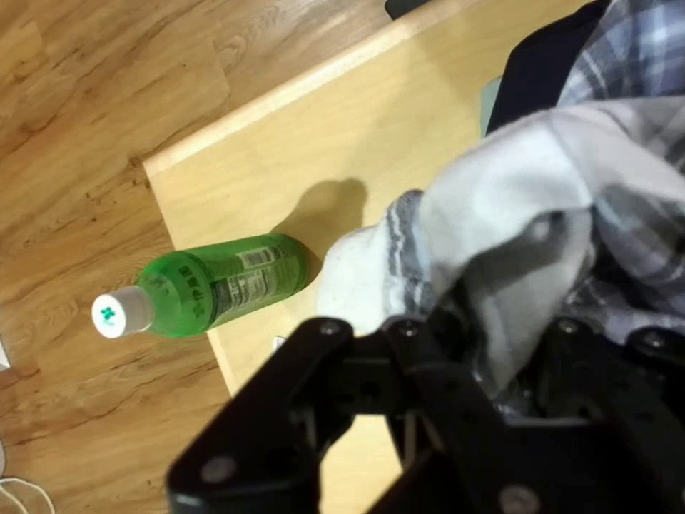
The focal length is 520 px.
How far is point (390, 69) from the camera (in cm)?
46.3
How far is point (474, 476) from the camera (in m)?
0.074
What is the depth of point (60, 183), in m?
1.239
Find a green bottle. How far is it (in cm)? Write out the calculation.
Location: (204, 284)
Endpoints: (192, 248), (207, 329)
Span in pixels = sqrt((207 - 192)^2 + (329 - 248)^2) = 82 px
Physical span ≈ 6.3 cm
Depth = focal length * physical span / span in pixels = 520 * 6.3 / 82 = 40.0 cm
